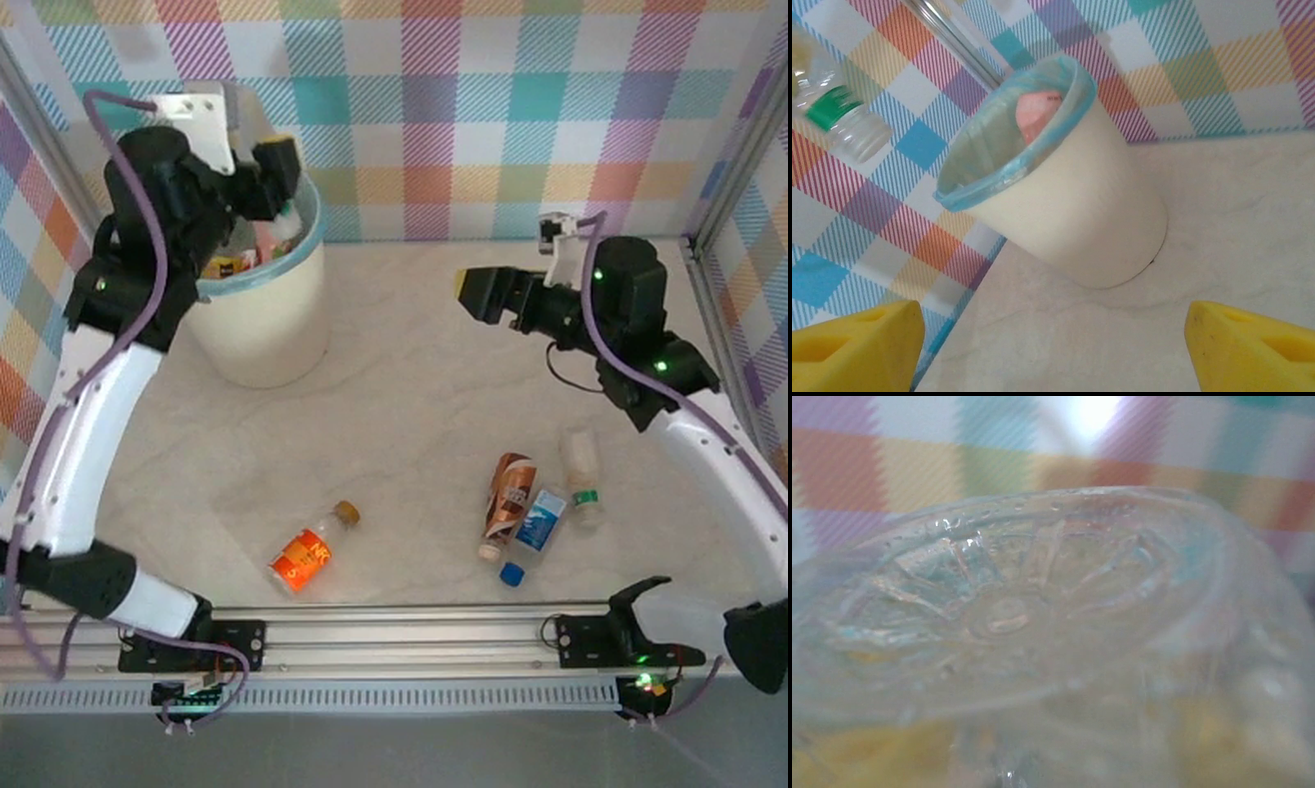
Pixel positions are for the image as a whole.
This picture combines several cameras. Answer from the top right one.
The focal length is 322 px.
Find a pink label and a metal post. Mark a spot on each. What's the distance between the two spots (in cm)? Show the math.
Pink label: pixel (1039, 114), depth ≈ 38.9 cm
Metal post: pixel (951, 37), depth ≈ 73.7 cm
Offset across the image ≈ 34.5 cm
Depth offset = 73.7 - 38.9 = 34.8 cm
Distance = √(offset across the image² + depth offset²) = √(34.5² + 34.8²) = 49.0 cm
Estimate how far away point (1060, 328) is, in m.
0.550
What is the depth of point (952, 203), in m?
0.383
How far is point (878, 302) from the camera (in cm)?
70.2
